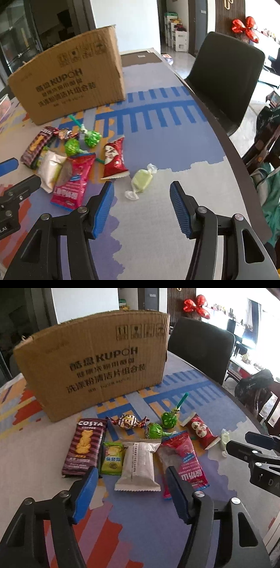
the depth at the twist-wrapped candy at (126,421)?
About 18.3 cm.
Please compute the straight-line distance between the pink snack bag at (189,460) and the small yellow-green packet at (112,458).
About 9.3 cm.
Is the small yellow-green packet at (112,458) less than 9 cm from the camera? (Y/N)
N.
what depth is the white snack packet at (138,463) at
About 13.7 cm.
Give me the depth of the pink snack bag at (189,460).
About 14.8 cm.
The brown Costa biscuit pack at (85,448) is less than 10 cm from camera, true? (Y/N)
N.
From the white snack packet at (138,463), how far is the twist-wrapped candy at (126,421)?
About 6.8 cm.
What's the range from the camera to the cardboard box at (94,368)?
About 16.9 cm.
